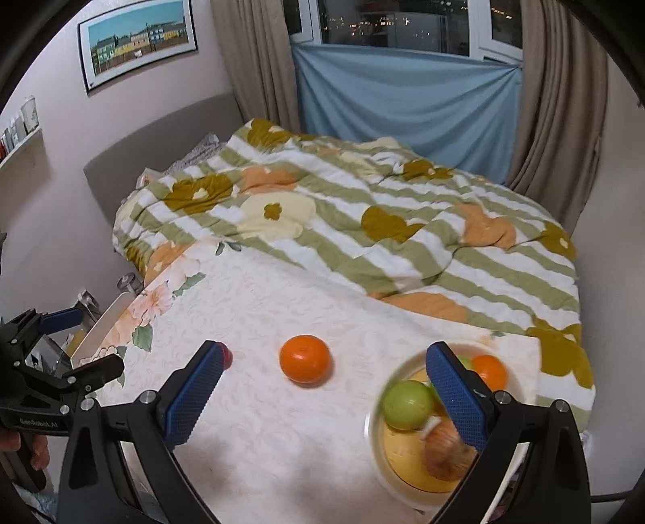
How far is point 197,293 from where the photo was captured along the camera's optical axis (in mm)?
388

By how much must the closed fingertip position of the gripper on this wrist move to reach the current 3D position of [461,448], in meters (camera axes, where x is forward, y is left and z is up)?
(0.020, -0.118, -0.112)

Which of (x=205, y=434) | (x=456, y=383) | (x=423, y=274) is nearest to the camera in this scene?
(x=456, y=383)

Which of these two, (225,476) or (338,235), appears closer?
(225,476)

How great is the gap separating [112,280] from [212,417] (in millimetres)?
1314

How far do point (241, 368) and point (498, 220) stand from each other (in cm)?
86.2

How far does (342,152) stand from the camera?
0.990 meters

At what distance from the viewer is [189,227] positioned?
85.5 cm

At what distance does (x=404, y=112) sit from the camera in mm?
1111

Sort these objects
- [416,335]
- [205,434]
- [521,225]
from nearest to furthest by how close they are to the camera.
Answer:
[205,434] < [416,335] < [521,225]

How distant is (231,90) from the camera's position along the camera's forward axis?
129.2 centimetres

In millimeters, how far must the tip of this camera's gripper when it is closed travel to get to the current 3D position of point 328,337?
192

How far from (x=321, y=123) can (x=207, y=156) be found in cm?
76.5

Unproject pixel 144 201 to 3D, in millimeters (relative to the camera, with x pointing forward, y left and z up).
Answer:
(842, 778, 323)

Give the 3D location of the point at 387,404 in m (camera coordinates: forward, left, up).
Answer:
(0.215, -0.063, -0.127)

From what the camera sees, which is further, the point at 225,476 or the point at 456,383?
the point at 225,476

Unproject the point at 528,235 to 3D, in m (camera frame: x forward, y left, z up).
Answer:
(0.633, -0.715, 0.139)

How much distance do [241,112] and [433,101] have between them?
124.9 centimetres

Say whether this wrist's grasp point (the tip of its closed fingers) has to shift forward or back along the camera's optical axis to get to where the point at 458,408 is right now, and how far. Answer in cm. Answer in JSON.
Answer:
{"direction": "back", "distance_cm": 5.8}

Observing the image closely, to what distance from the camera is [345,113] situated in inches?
50.88

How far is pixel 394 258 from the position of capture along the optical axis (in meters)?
0.569

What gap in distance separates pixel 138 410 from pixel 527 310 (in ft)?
2.301

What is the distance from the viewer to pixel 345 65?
40.99 inches

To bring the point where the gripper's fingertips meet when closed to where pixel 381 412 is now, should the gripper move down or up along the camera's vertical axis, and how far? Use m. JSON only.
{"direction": "down", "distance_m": 0.104}

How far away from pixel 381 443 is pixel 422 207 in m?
0.751

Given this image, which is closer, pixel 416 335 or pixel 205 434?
pixel 205 434

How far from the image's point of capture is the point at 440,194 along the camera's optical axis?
81.6 centimetres
